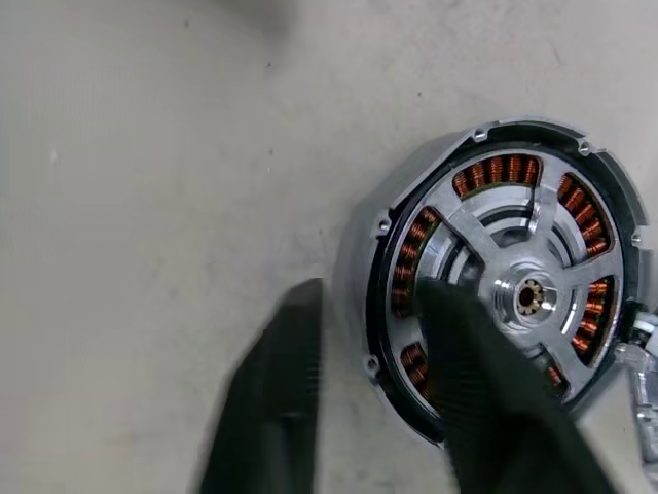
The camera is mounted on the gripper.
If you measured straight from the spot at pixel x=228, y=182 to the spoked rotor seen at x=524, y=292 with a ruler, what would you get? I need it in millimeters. 83 millimeters
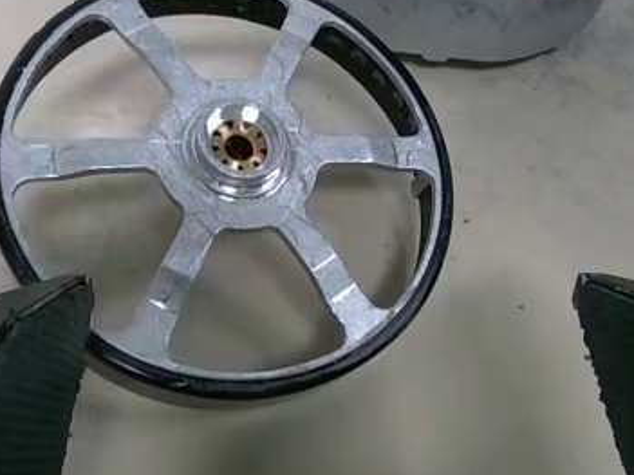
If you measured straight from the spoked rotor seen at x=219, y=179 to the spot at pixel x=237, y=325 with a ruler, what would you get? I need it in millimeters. 30 millimeters
